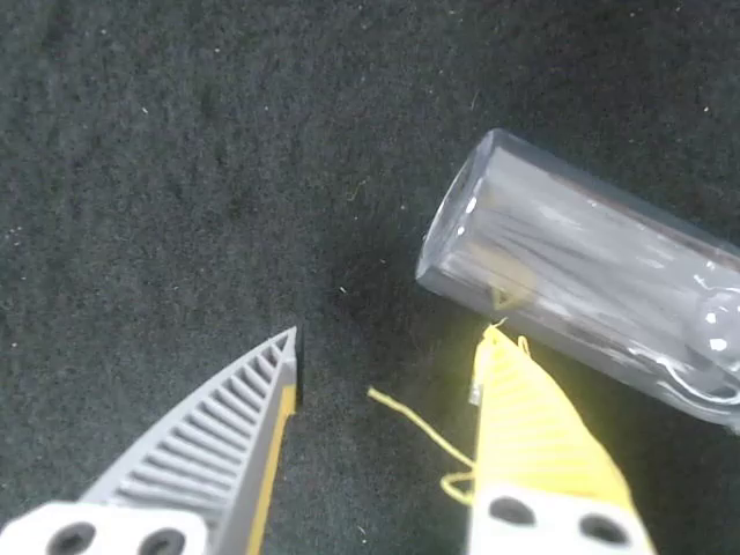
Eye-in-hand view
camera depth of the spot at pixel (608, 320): 13 cm
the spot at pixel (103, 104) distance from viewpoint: 16 cm
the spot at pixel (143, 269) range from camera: 16 cm
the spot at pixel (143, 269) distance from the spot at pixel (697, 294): 15 cm
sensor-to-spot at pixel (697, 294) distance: 13 cm
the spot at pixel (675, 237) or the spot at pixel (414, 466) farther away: The spot at pixel (414, 466)
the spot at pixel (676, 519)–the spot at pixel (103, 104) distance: 21 cm
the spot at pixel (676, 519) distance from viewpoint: 15 cm
